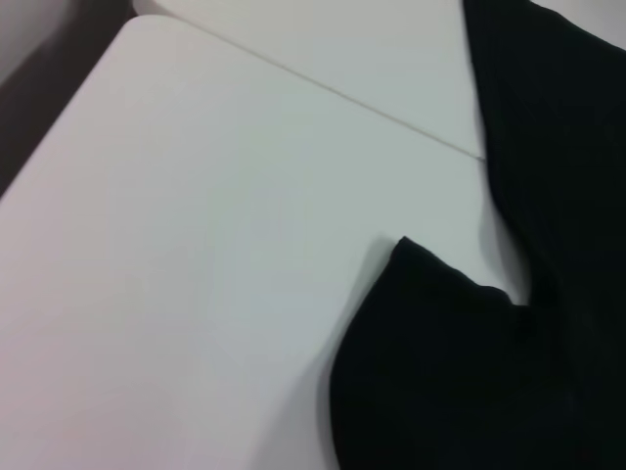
farthest of point (610, 115) and point (121, 73) = point (610, 115)
point (157, 253) depth value (cm) = 25.6
camera depth of point (412, 18) (cm) = 49.4
point (399, 269) depth value (cm) = 30.7
